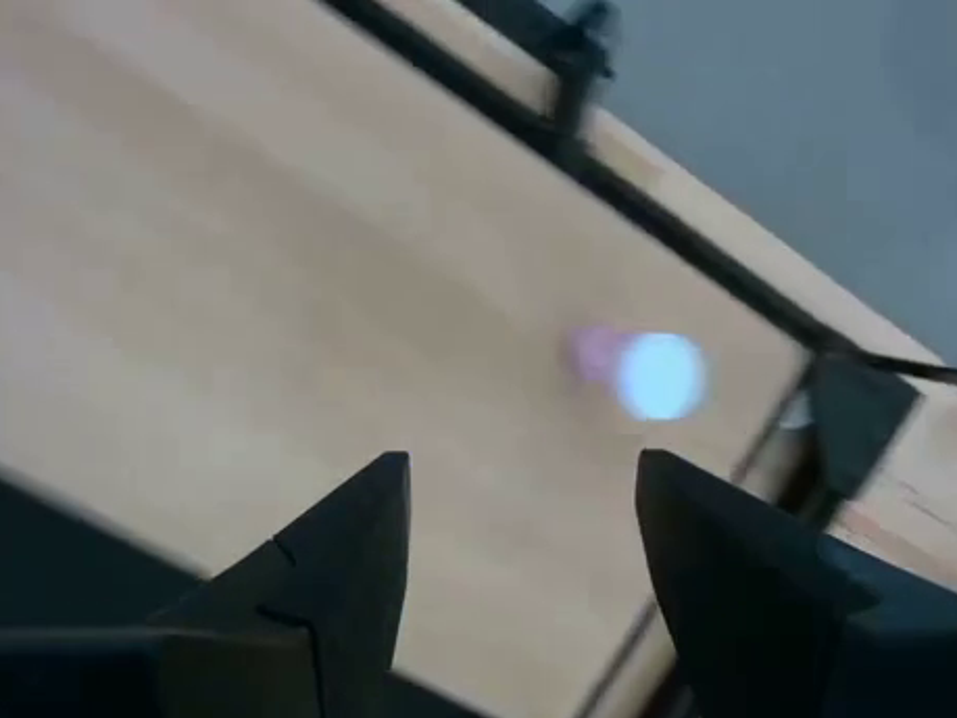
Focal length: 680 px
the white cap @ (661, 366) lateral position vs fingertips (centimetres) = 5 right
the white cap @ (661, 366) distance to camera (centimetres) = 21
